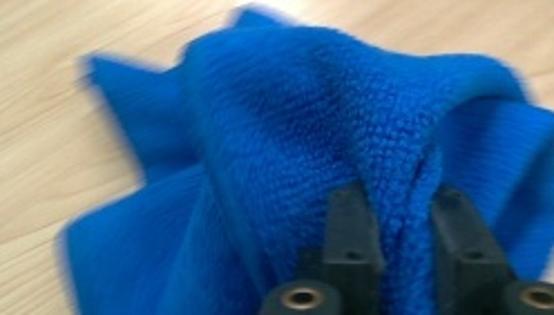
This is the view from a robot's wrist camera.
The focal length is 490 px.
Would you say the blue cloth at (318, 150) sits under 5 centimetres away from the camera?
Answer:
Nope
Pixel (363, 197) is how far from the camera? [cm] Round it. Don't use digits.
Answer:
Ten centimetres
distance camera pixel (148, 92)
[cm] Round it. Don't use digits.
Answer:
Twenty-one centimetres
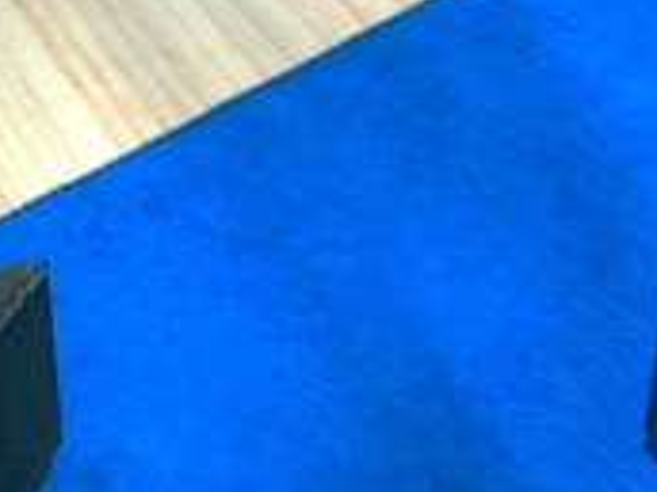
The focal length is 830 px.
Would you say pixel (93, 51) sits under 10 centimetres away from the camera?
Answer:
Nope
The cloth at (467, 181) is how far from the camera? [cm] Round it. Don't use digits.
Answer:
Seventeen centimetres
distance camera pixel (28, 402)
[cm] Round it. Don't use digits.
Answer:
Nine centimetres
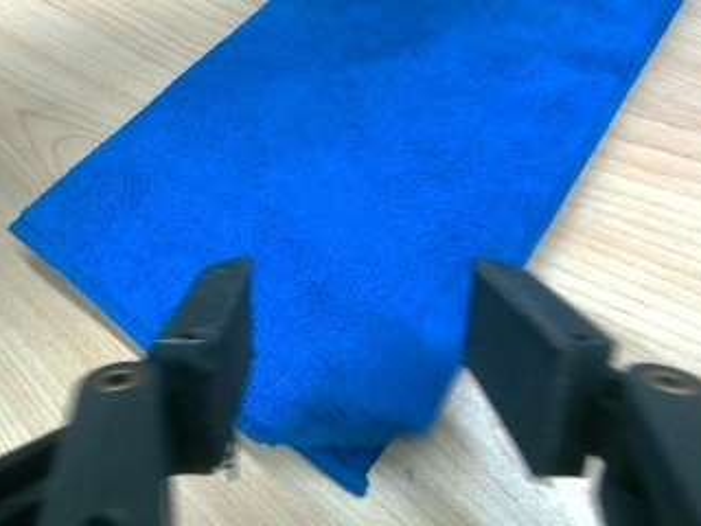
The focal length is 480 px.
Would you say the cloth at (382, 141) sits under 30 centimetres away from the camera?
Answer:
Yep
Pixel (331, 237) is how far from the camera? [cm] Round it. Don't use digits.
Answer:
Sixteen centimetres
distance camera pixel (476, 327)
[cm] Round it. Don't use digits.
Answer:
Nine centimetres
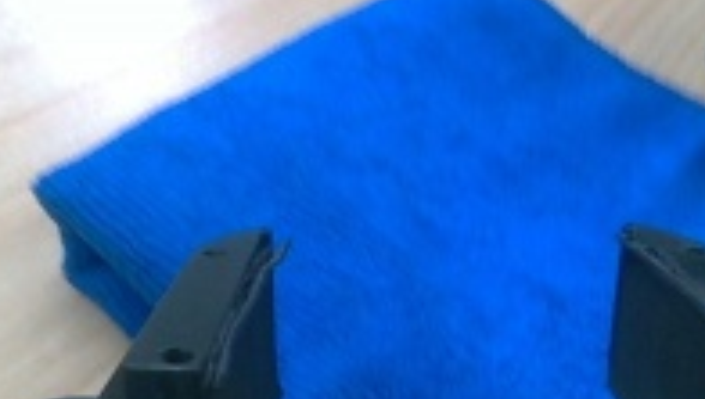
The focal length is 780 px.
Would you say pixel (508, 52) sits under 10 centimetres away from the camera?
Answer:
Nope
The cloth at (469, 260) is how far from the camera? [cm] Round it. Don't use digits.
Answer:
Seventeen centimetres
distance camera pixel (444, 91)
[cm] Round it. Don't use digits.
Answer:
Twenty centimetres
